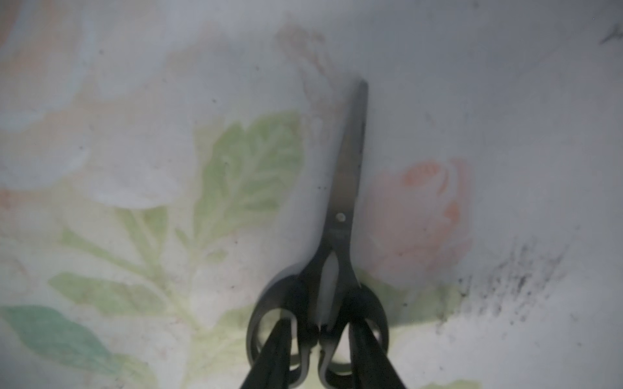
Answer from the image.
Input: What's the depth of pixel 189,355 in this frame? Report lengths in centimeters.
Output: 10.2 cm
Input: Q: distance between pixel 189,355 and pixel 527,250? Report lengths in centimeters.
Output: 15.0 cm
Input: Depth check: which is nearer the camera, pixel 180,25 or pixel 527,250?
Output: pixel 180,25
